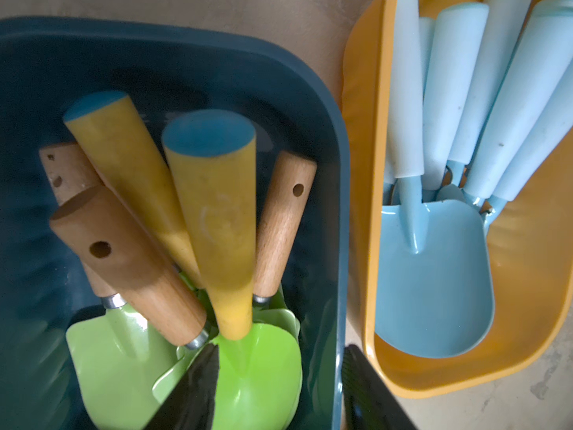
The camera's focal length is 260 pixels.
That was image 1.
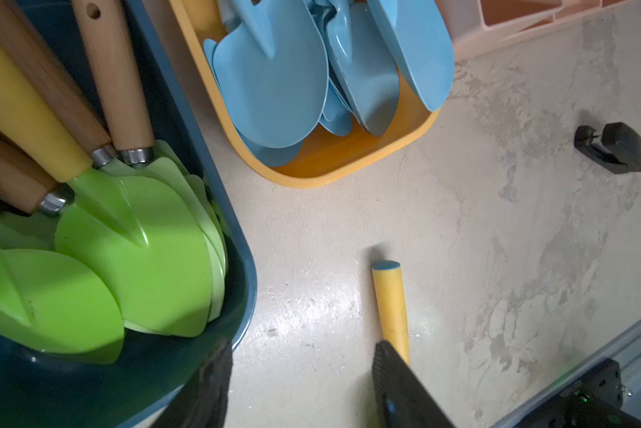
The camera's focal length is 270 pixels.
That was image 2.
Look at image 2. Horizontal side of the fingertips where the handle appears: left
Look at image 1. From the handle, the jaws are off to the right as seen in the photo.
